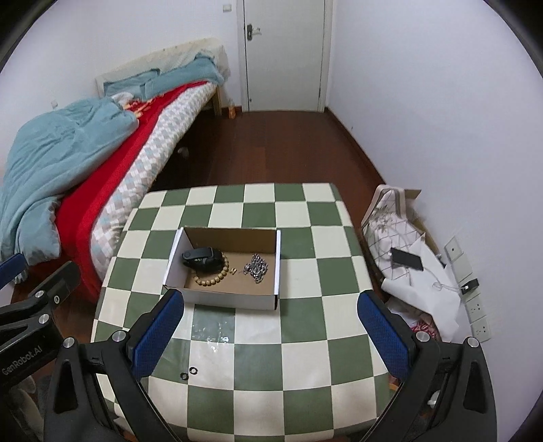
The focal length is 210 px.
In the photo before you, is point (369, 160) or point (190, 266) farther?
point (369, 160)

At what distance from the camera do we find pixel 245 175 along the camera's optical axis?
127.7 centimetres

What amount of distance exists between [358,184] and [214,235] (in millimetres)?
1145

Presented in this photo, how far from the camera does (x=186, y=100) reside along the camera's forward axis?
106.8 cm

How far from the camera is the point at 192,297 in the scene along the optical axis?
308 mm

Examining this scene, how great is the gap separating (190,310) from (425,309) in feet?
2.088

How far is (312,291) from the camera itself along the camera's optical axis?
35.4cm

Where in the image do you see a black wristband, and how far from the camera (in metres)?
(200, 258), 0.337 metres

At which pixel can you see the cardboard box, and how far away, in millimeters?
[223, 299], 303 millimeters

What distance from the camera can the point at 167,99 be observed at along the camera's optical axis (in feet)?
3.519

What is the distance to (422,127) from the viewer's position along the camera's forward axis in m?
0.701

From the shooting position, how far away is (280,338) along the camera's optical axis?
0.992 ft

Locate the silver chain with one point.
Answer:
[256,267]

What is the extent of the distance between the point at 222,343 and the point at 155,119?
40.74 inches

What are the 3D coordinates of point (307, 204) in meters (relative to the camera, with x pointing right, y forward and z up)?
(0.087, 0.487, 0.062)

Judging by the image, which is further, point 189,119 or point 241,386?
point 189,119

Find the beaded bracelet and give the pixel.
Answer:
(212, 273)

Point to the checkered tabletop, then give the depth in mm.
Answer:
(305, 356), 282 mm

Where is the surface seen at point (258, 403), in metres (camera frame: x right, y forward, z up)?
(-0.018, 0.234, -0.256)

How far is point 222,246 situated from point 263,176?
957 mm

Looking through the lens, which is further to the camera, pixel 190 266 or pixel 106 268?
pixel 106 268

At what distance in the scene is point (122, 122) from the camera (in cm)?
65.2
